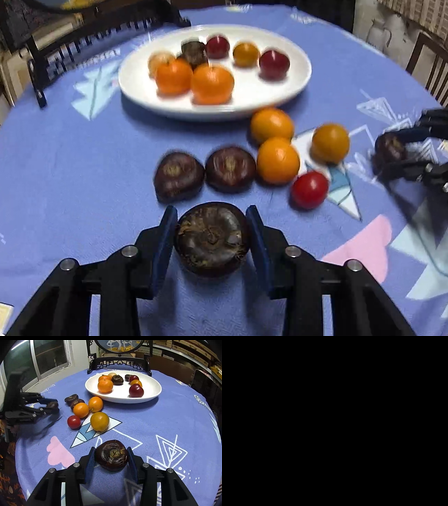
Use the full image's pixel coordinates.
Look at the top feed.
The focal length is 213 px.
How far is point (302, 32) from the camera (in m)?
0.390
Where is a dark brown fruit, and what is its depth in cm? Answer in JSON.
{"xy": [212, 239], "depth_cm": 9.8}
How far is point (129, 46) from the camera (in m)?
0.400
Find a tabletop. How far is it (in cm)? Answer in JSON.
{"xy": [41, 146], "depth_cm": 21.9}
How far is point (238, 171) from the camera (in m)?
0.158
